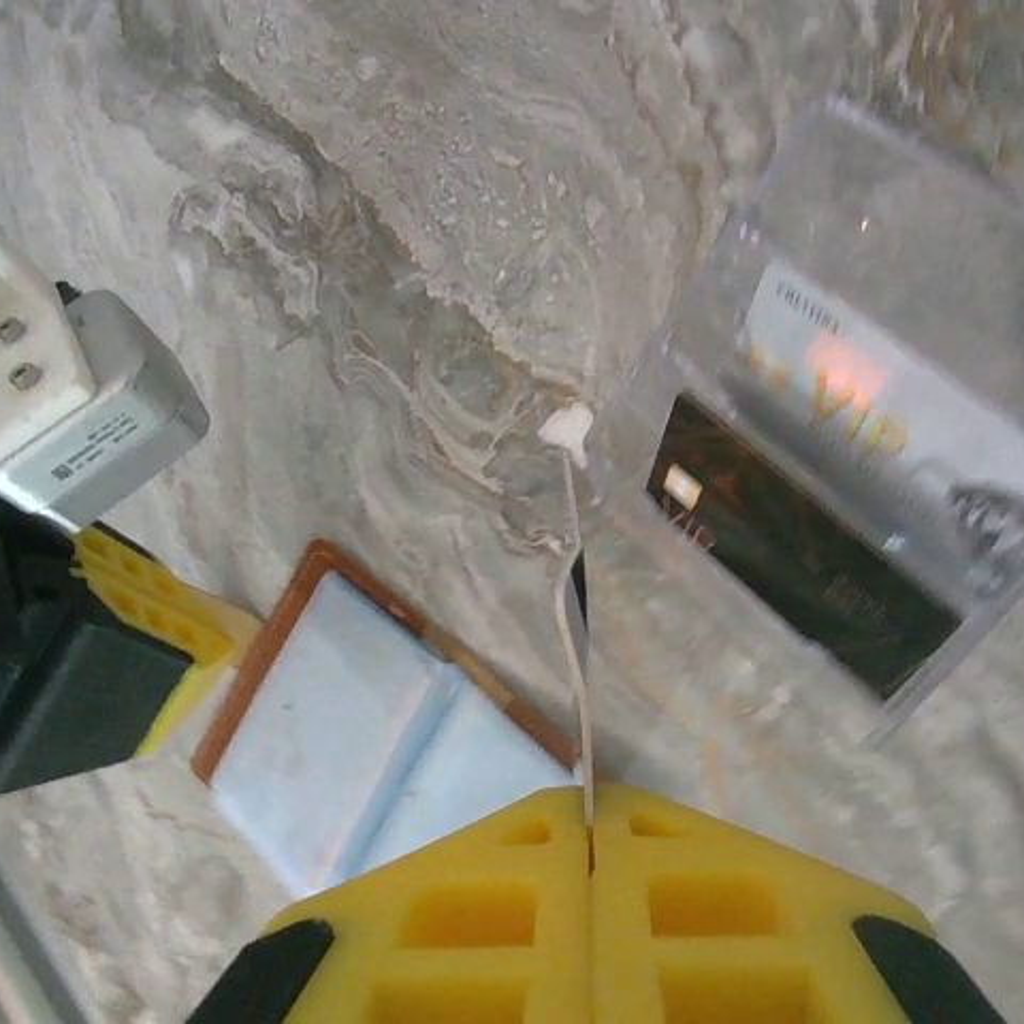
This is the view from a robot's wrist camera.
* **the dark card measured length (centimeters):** 8
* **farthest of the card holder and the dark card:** card holder
